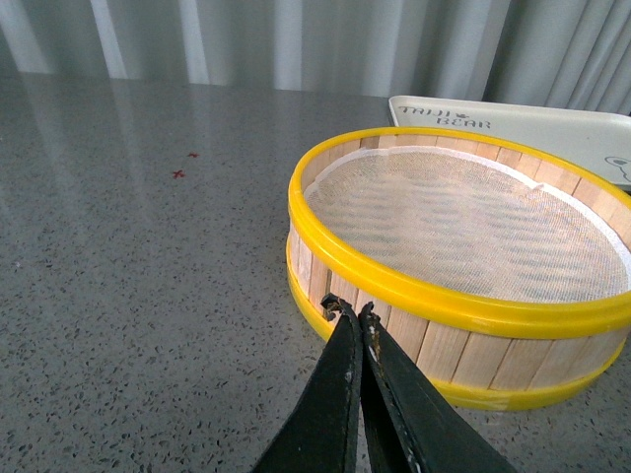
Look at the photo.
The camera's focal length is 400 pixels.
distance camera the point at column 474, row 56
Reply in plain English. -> Somewhere near 603 millimeters.
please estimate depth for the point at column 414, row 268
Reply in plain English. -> Around 236 millimeters.
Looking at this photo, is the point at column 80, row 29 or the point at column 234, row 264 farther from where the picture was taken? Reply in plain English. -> The point at column 80, row 29.
